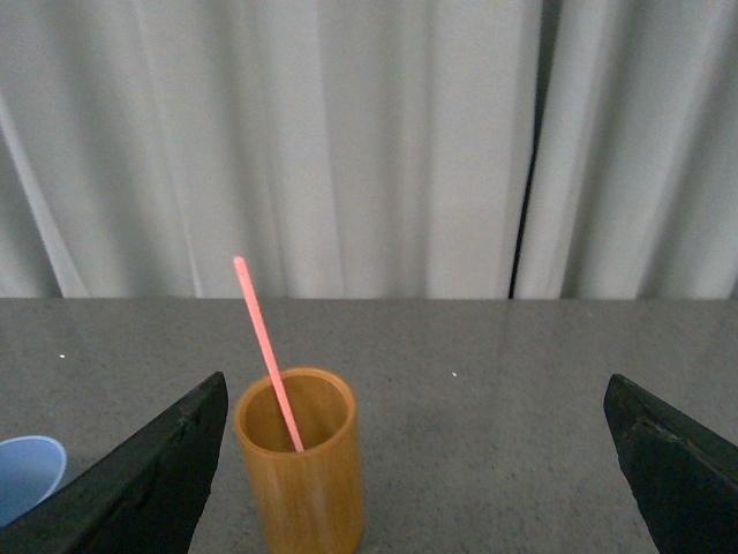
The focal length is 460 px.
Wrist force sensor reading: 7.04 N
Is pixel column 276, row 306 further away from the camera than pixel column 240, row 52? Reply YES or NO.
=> YES.
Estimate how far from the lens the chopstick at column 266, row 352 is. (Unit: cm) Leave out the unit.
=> 30.8
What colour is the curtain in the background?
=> Light grey
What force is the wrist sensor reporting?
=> The wrist sensor is reporting a force of 7.04 N.
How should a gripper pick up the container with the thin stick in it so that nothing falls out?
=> Grip its sides and keep it upright
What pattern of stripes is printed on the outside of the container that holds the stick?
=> No stripes; it's plain
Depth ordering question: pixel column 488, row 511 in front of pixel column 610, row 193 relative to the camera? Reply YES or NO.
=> YES.
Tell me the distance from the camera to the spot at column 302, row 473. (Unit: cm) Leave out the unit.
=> 26.1
